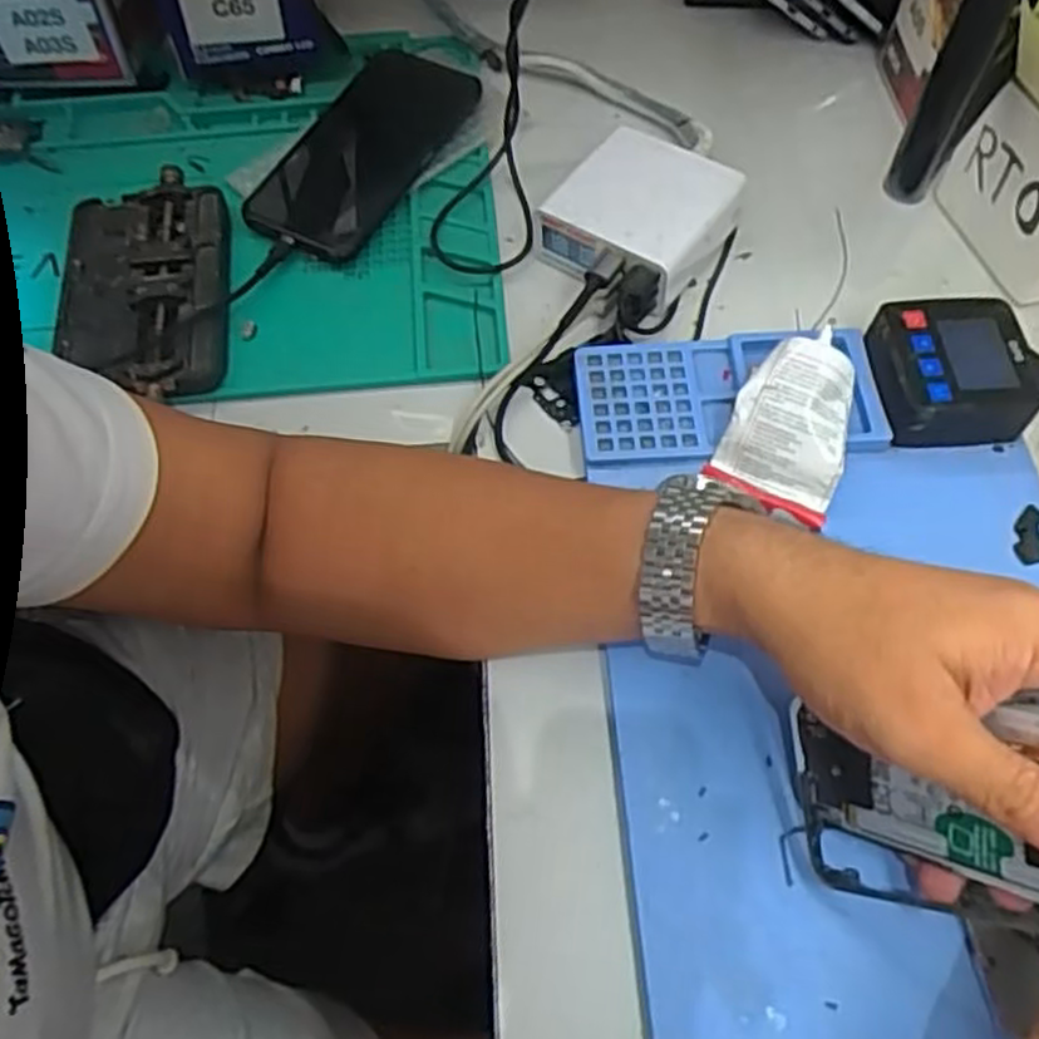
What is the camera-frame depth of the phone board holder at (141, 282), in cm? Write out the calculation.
Edges: (165, 165), (165, 398)
Actual span across the view ≈ 13.1 cm
Span in the image = 398 - 165 = 233 px
Focal length ≈ 920 px
Distance from the camera = focal length · actual span / span in the image = 920 · 13.1 / 233 = 51.7 cm
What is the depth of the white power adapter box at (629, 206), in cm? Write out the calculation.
Edges: (563, 181), (720, 248)
Actual span across the view ≈ 9.8 cm
Span in the image = √((720 - 563)² + (248 - 181)²) = 171 px
Distance from the camera = focal length · actual span / span in the image = 920 · 9.8 / 171 = 52.7 cm
